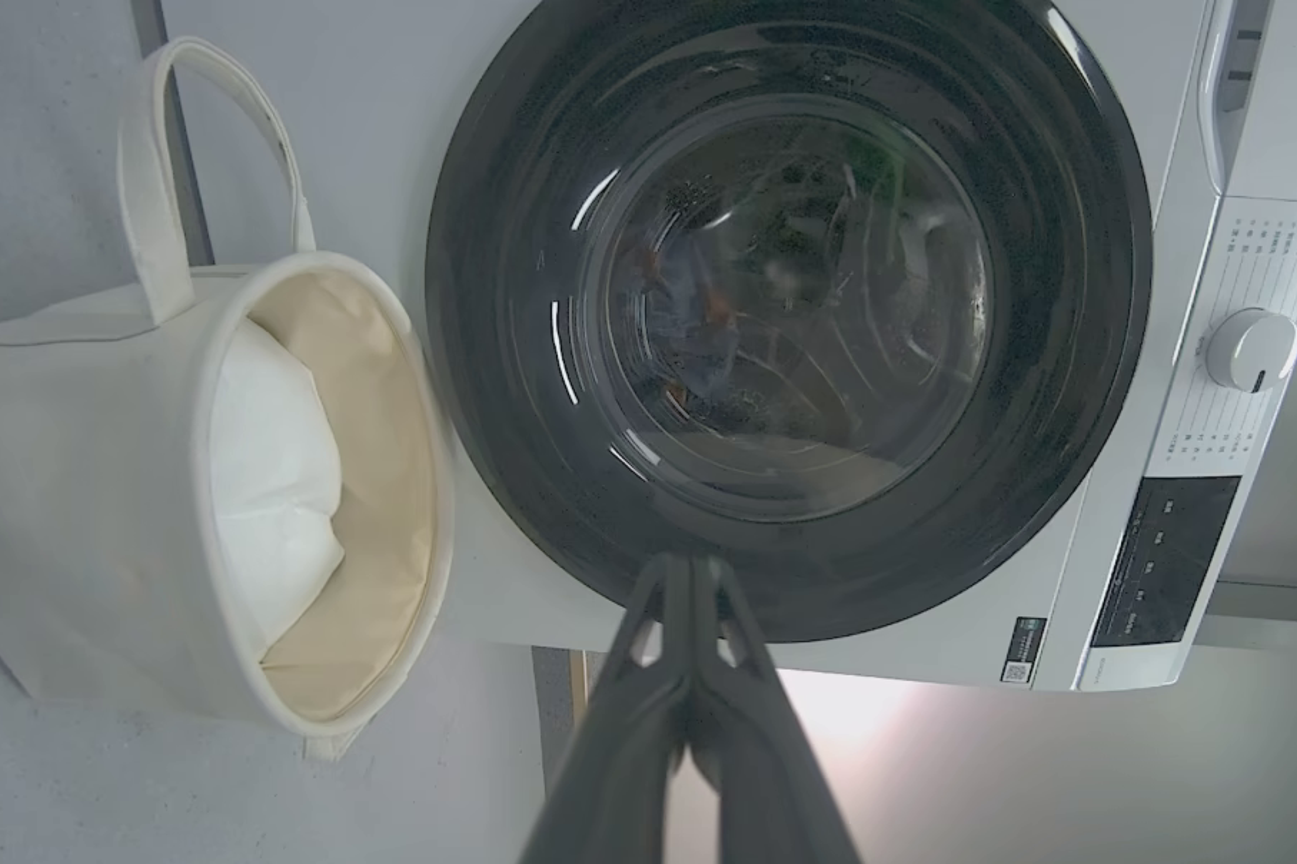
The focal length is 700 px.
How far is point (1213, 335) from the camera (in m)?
0.464
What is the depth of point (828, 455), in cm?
55.9
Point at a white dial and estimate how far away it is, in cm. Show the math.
Location: (1250, 348)
Edges: (1210, 337), (1291, 361)
Apparent size = sqrt((1291 - 1210)^2 + (361 - 337)^2) = 84 px
Physical size ≈ 5.4 cm
Depth = focal length * physical size / apparent size = 700 * 5.4 / 84 = 45.0 cm
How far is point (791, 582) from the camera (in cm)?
55.0
